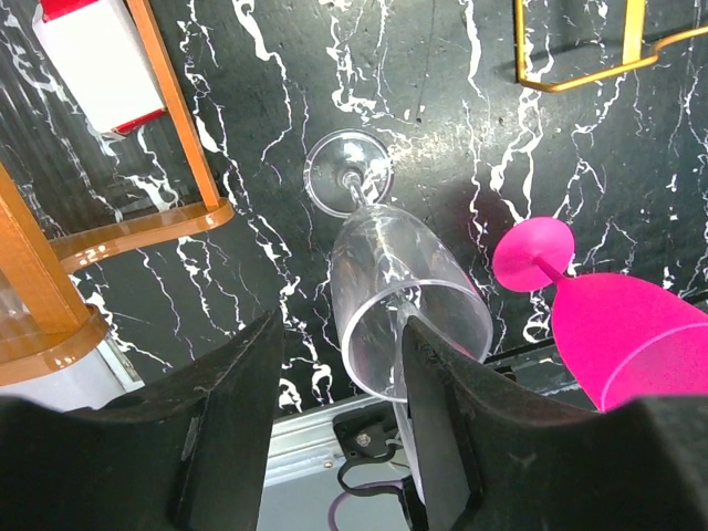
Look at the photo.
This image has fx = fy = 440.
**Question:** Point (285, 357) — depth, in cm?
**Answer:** 41.0

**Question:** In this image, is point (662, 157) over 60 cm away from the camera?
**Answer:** no

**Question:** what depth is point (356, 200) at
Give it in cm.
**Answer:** 34.4

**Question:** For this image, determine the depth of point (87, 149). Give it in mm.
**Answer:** 301

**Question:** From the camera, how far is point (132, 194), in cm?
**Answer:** 31.9

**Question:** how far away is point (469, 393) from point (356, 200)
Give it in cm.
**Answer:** 27.5

